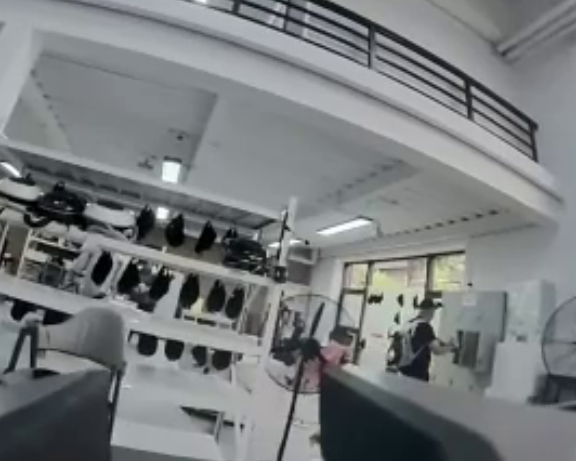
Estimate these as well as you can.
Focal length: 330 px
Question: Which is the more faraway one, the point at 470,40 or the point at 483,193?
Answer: point at 470,40

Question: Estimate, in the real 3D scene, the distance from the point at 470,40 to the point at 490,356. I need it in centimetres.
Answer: 380

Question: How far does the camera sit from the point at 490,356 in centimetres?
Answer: 335

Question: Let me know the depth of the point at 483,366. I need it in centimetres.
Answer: 337

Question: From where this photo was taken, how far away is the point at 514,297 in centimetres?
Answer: 340

